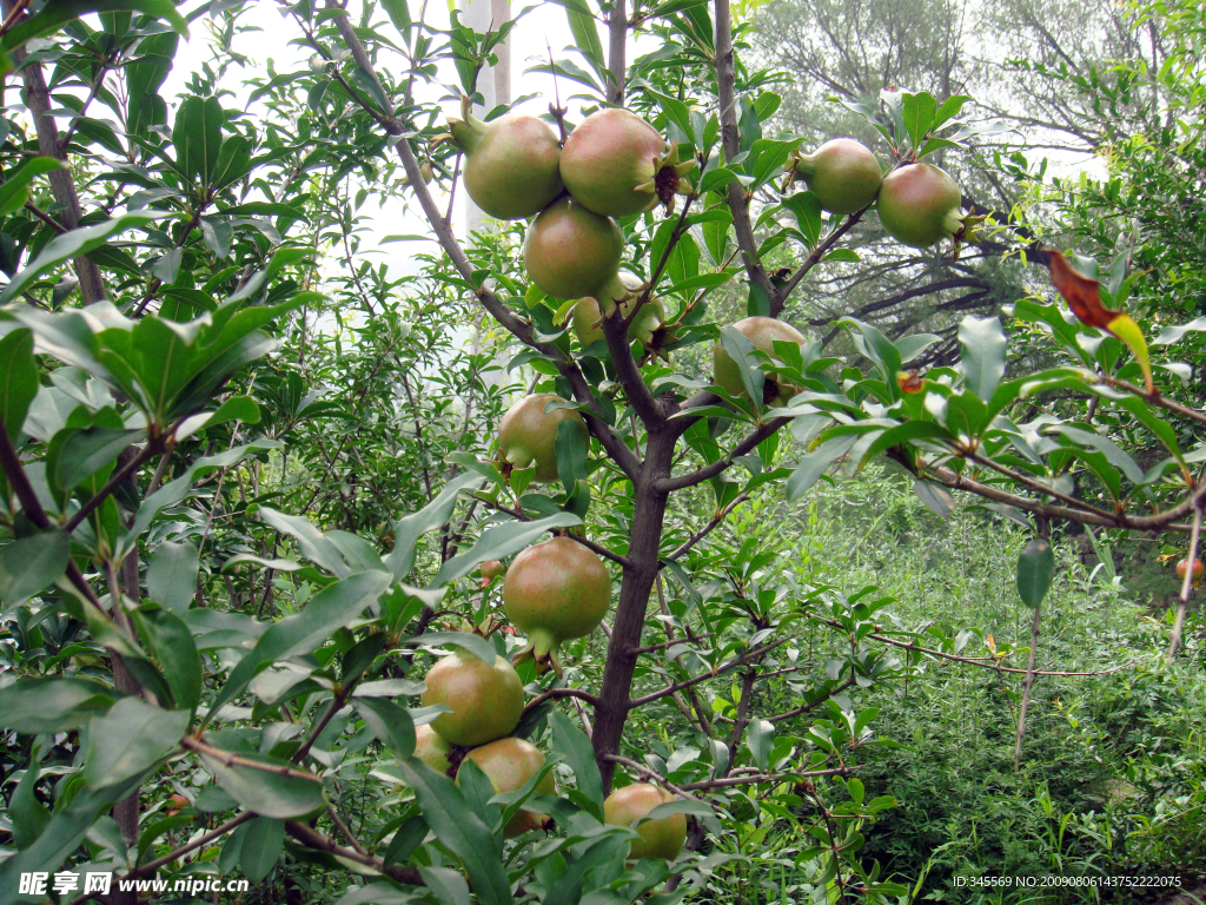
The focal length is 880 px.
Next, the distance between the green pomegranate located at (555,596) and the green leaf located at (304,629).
Roughly 8.1 inches in a straight line.
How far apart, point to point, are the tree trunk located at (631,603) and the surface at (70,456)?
Straight line: 14.6 inches.
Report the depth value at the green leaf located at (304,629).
It's 14.8 inches away.
